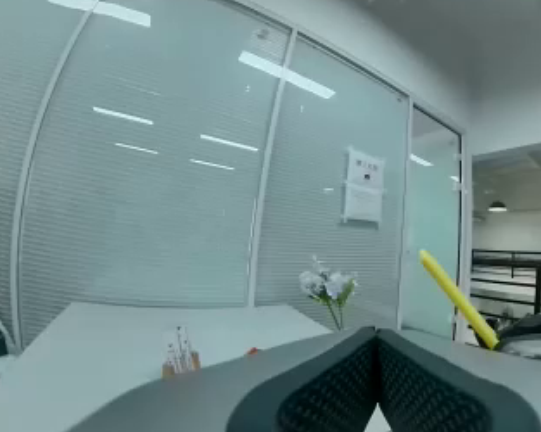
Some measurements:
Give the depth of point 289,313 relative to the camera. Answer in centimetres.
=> roughly 127 centimeters
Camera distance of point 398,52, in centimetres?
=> roughly 182 centimeters
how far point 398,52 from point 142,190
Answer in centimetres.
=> roughly 215 centimeters
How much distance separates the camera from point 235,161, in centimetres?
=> roughly 139 centimeters
